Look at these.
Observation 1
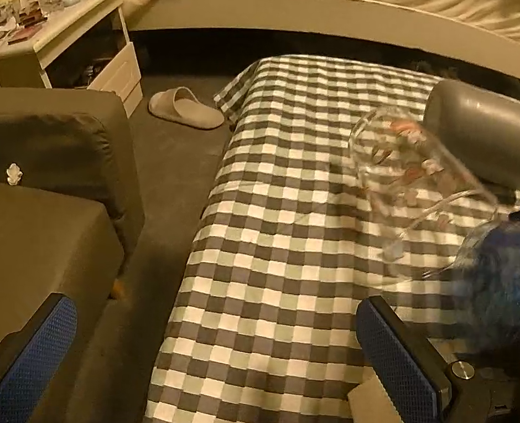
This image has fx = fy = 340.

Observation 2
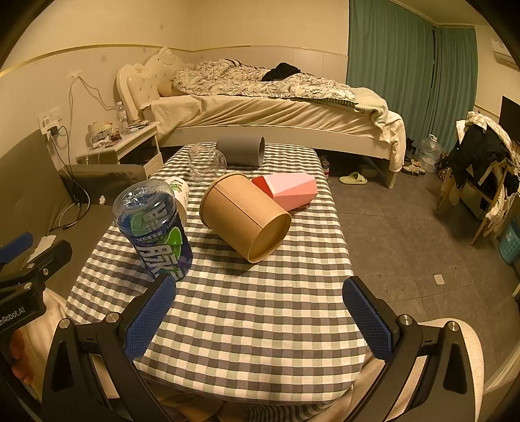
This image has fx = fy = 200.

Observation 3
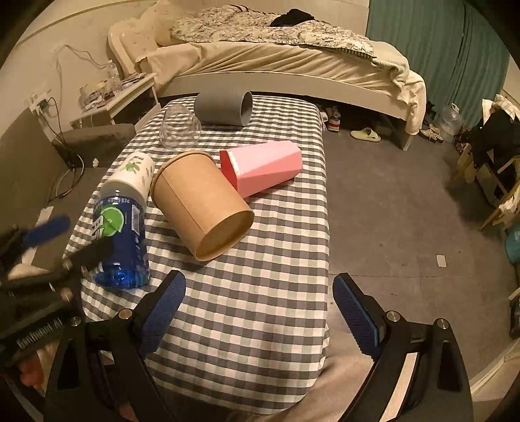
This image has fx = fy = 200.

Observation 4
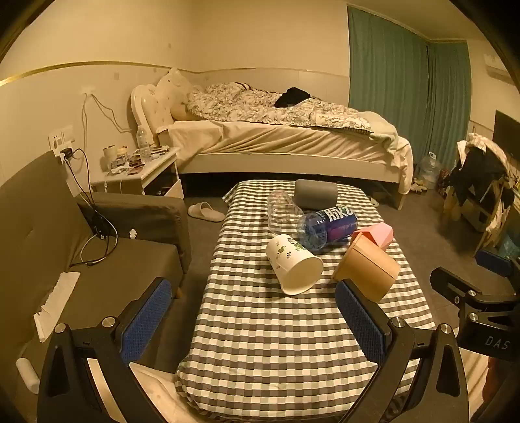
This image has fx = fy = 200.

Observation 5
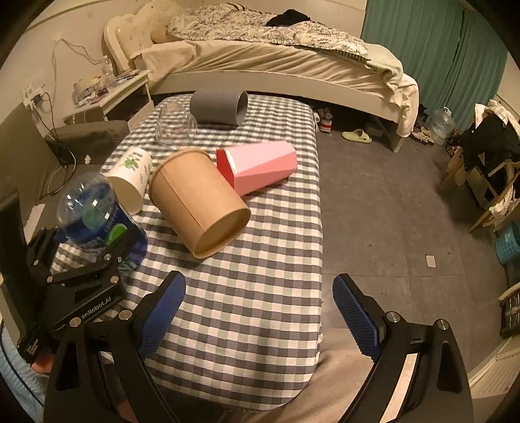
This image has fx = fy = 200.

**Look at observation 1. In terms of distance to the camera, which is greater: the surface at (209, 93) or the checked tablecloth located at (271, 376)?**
The surface at (209, 93)

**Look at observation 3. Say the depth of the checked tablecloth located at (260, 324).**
0.178 metres

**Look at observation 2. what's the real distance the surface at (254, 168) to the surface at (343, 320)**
0.354 metres

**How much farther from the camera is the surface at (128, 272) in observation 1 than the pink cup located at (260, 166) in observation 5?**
0.503 metres

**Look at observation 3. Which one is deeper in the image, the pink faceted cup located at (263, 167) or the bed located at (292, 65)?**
The bed

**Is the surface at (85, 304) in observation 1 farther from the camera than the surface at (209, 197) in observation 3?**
Yep

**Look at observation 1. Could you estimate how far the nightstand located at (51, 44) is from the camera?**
0.595 metres

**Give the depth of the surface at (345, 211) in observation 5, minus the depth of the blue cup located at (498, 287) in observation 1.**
0.764 metres

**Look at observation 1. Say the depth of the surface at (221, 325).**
0.176 metres

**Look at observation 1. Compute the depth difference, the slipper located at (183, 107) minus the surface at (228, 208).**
0.852 metres

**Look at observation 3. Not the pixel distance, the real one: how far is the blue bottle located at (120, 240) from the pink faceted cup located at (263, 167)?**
0.172 metres

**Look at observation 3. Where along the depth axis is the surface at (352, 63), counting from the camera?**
0.795 metres

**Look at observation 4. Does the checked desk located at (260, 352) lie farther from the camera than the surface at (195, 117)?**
Nope

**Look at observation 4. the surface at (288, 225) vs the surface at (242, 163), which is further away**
The surface at (242, 163)

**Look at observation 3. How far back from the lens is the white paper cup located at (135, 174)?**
0.214 metres

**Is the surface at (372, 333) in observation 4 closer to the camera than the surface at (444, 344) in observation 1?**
Yep

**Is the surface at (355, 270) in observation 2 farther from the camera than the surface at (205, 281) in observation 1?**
Yep

